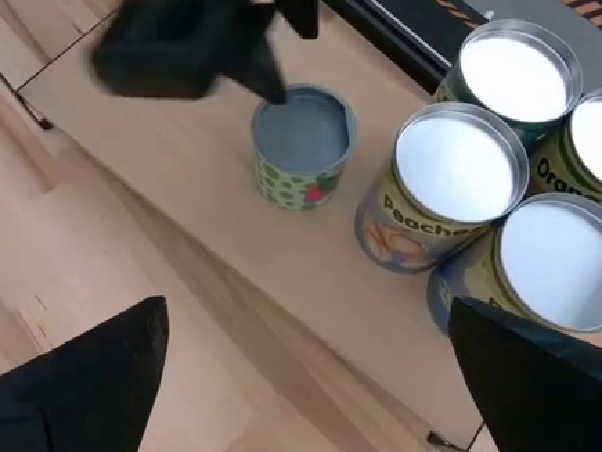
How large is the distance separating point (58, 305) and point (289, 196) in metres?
0.193

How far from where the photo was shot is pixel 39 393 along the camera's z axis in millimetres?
59

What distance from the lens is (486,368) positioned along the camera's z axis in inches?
3.71

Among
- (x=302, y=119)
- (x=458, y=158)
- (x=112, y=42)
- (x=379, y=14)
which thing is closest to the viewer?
(x=112, y=42)

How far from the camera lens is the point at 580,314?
21.3 cm

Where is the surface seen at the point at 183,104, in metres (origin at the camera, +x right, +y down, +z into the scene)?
(-0.091, -0.094, 0.345)

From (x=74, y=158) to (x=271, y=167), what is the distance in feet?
0.654

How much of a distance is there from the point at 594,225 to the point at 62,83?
1.199 ft

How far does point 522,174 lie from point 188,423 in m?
0.261

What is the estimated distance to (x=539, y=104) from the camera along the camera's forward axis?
257 millimetres

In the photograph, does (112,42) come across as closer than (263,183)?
Yes

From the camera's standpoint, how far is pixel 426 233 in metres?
0.247

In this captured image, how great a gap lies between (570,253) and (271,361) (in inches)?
7.96

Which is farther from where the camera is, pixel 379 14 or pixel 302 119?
pixel 379 14

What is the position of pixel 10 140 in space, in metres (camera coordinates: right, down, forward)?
(-0.248, -0.073, 0.369)

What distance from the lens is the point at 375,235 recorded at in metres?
0.289

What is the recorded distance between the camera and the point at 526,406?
0.082 meters

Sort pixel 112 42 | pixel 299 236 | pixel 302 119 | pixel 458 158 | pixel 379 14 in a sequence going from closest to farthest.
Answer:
pixel 112 42 → pixel 458 158 → pixel 302 119 → pixel 299 236 → pixel 379 14

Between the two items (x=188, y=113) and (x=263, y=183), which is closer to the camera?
(x=263, y=183)

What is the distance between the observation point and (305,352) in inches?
13.03

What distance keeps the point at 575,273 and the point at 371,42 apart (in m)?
0.301

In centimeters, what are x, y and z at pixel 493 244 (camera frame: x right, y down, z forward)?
(9.5, 0.9, 22.8)

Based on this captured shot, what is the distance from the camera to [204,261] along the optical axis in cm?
34.8
